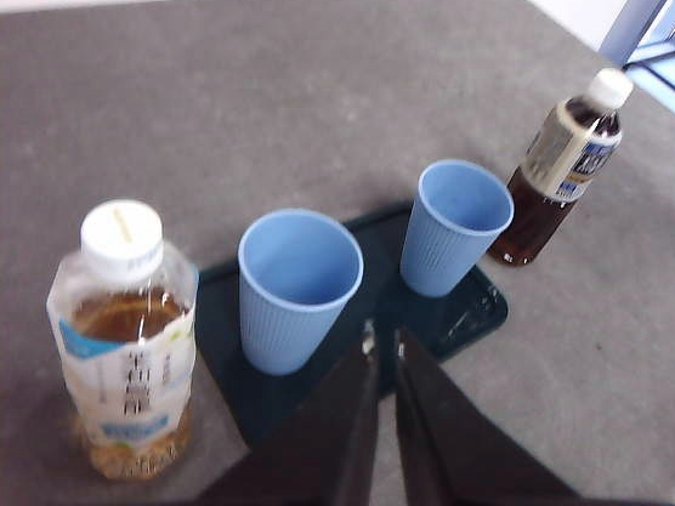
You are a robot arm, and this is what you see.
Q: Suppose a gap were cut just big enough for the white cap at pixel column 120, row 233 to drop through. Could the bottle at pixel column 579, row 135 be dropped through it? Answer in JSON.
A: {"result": "no"}
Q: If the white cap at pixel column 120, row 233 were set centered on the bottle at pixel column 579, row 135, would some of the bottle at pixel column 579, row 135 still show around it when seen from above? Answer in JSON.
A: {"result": "yes"}
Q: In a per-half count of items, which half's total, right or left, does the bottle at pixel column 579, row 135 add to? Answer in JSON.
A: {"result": "right"}
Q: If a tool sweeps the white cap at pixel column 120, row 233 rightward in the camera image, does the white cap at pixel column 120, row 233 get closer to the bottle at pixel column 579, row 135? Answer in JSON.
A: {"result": "yes"}
